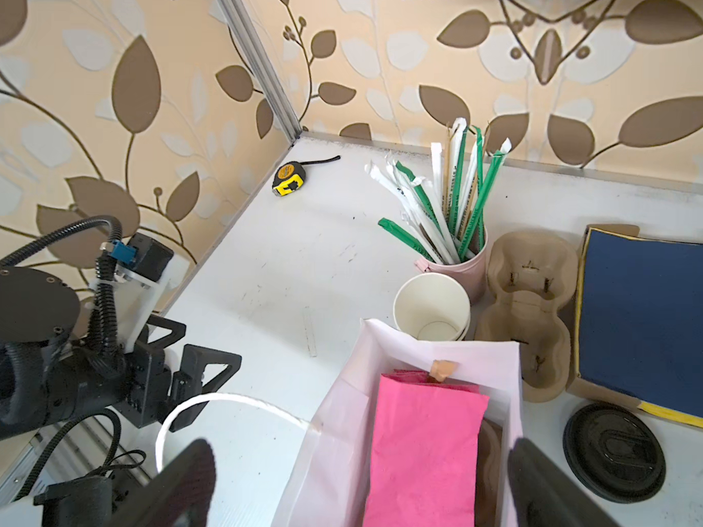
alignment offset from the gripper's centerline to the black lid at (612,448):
0.264 metres to the right, then 0.230 metres down
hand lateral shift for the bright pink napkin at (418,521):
0.047 metres to the right
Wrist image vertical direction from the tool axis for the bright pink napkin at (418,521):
down
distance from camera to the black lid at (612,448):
0.356 metres
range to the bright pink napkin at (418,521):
0.265 metres
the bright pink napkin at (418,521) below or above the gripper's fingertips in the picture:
below
